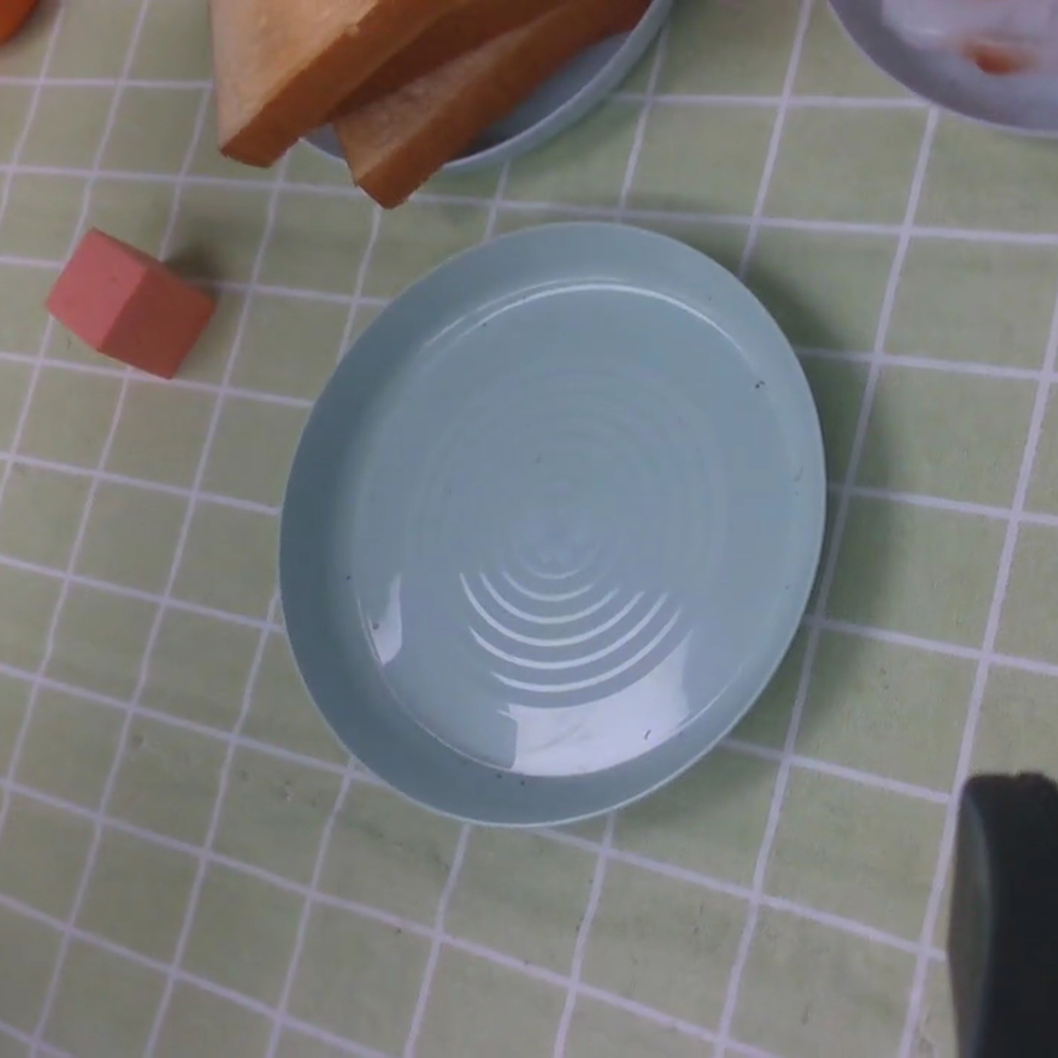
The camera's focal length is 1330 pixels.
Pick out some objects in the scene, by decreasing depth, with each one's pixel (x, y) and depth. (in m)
1. red block: [115, 297]; 0.471 m
2. light blue plate: [594, 74]; 0.434 m
3. bread slice: [393, 144]; 0.430 m
4. light blue plate: [551, 525]; 0.419 m

